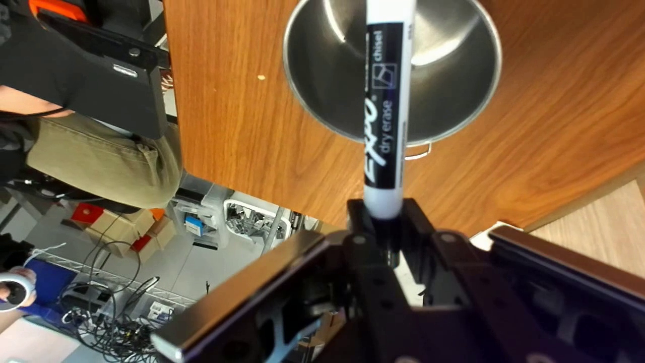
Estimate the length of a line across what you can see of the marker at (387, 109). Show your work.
True size ≈ 1.7 cm
Opposite edges: (364, 108), (408, 110)
Size in pixels = sqrt((408 - 364)^2 + (110 - 108)^2) = 44 px
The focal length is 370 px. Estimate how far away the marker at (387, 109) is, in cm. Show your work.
Depth = focal length * true size / size in pixels = 370 * 1.7 / 44 = 14.3 cm
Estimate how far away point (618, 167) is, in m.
0.259
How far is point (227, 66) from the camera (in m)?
0.277
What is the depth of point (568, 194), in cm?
29.4
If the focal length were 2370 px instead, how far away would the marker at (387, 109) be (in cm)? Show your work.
Depth = focal length * true size / size in pixels = 2370 * 1.7 / 44 = 91.6 cm
